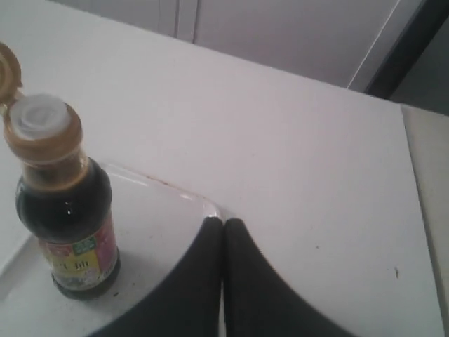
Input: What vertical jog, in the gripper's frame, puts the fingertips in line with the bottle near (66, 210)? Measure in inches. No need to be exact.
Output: Down: 2 in.
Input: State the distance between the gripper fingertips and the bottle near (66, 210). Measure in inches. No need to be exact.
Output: 6 in.
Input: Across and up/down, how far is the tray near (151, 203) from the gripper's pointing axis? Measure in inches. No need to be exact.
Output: Left: 4 in, then down: 6 in.
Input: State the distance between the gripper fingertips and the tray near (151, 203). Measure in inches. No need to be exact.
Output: 13 in.
